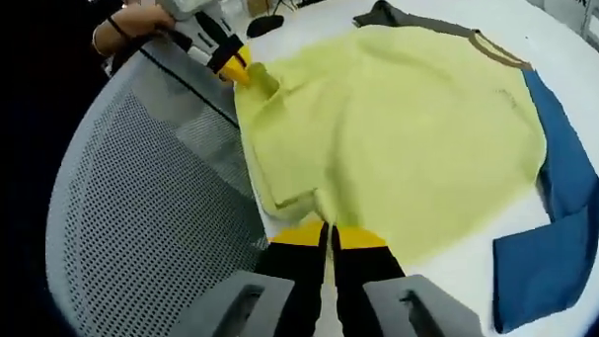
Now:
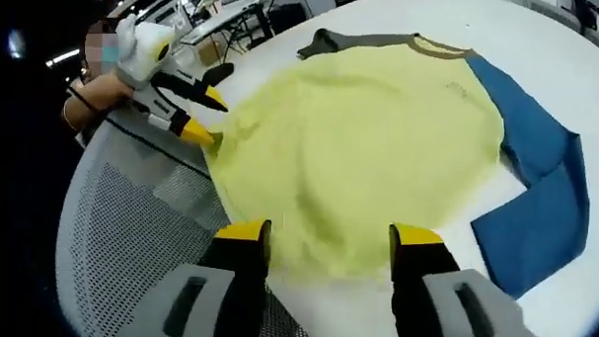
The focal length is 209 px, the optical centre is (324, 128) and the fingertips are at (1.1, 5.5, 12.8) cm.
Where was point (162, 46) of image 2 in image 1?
out of view
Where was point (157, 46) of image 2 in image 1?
out of view
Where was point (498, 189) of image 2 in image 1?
[526, 213]
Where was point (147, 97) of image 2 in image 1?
[191, 29]
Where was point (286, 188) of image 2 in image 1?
[317, 156]
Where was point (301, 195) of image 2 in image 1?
[331, 168]
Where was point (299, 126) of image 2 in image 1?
[344, 96]
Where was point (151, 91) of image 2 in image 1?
[195, 24]
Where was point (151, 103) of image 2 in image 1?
[194, 35]
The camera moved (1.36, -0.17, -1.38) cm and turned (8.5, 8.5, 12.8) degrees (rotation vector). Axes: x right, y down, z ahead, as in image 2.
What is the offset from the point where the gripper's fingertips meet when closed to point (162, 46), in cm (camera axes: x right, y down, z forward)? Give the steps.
Same point in image 1: out of view, so can't triangulate
Estimated depth: about 17.4 cm
Right of the camera: about -18.9 cm
Down from the camera: about -9.4 cm
Offset = (right, down, depth) - fingertips = (-18.9, -9.4, 17.4) - (1.1, 5.5, 12.8) = (-20.0, -14.9, 4.6) cm
Is that point where the fingertips would close? no
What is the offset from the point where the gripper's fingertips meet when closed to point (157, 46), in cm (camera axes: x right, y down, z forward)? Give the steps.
Same point in image 1: out of view, so can't triangulate
Estimated depth: about 16.6 cm
Right of the camera: about -19.0 cm
Down from the camera: about -9.2 cm
Offset = (right, down, depth) - fingertips = (-19.0, -9.2, 16.6) - (1.1, 5.5, 12.8) = (-20.1, -14.7, 3.8) cm
Is that point where the fingertips would close? no
